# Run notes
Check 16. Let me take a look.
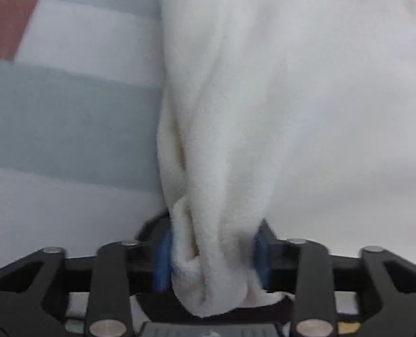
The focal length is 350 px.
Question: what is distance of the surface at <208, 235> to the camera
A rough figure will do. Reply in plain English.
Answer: The range from the camera to the surface at <208, 235> is 5 in.

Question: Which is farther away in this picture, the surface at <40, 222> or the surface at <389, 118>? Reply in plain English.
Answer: Given the surface at <40, 222> and the surface at <389, 118>, the farther one from the lens is the surface at <389, 118>.

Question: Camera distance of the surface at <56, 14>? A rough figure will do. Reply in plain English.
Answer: Relative to the camera, the surface at <56, 14> sits at a depth of 8 in.

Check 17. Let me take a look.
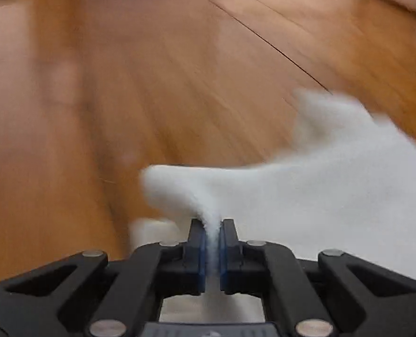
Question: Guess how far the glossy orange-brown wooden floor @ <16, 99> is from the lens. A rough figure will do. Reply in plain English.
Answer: Relative to the camera, the glossy orange-brown wooden floor @ <16, 99> sits at a depth of 16 in.

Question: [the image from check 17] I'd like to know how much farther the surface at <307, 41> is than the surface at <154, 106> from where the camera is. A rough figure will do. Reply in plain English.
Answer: Taking the surface at <154, 106> as the reference, the surface at <307, 41> is farther away by 9 in.

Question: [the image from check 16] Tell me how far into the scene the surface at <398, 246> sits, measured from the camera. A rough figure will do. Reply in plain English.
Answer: From where the picture was taken, the surface at <398, 246> is about 7 in away.

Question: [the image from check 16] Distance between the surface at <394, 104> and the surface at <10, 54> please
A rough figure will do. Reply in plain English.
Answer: The actual distance between the surface at <394, 104> and the surface at <10, 54> is close to 9 in.

